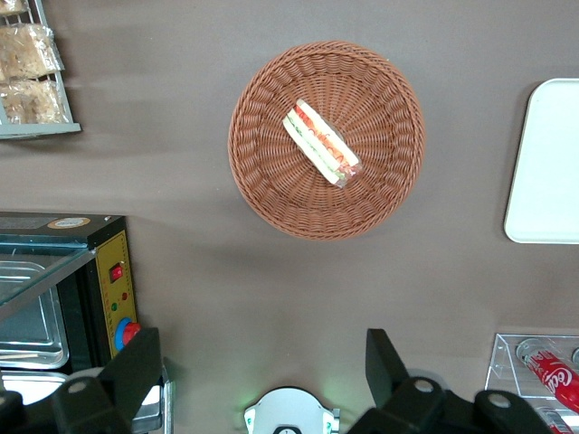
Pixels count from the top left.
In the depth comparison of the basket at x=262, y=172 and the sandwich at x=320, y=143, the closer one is the sandwich.
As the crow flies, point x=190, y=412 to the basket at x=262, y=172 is 21.7 inches.
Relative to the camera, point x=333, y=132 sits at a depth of 18.9 inches.
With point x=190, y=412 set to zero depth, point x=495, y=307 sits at -4.0 inches.
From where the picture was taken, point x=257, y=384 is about 28.5 inches away.
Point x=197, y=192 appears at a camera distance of 24.0 inches.
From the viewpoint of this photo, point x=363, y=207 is 22.7 inches away.
